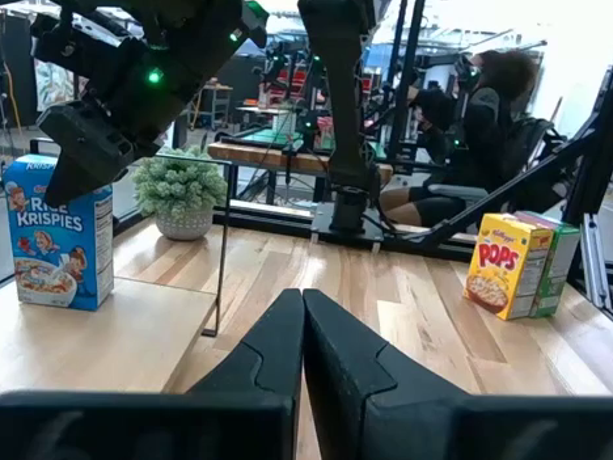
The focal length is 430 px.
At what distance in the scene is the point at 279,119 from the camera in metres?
2.146

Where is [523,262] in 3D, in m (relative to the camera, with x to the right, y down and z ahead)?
(0.265, 0.041, 0.545)

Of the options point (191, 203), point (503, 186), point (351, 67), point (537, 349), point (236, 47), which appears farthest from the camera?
point (503, 186)

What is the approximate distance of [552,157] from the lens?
717mm

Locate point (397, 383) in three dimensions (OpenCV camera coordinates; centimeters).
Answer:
(1.3, 2.2, 6.2)

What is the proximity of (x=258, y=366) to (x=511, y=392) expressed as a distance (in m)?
0.433

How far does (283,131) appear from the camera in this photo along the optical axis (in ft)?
6.922

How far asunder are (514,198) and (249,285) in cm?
50.0

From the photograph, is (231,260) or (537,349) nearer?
(537,349)

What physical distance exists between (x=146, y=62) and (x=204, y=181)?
1.183 feet

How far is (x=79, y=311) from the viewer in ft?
1.192

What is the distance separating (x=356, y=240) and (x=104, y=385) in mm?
537

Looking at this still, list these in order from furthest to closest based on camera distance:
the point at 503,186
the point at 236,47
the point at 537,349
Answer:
1. the point at 503,186
2. the point at 537,349
3. the point at 236,47

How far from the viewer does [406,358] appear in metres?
0.071

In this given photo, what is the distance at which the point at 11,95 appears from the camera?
12.992 ft

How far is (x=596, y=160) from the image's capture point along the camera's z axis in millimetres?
692

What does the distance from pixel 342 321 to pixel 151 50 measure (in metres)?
0.282

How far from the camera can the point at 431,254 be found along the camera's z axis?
2.532 feet

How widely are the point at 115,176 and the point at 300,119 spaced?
69.49 inches

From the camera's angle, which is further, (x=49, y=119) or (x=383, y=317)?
(x=383, y=317)

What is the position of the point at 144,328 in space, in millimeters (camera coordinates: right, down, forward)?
(-140, 85, 355)

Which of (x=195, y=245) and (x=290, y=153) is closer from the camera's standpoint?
(x=195, y=245)

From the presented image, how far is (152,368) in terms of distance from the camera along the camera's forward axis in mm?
305
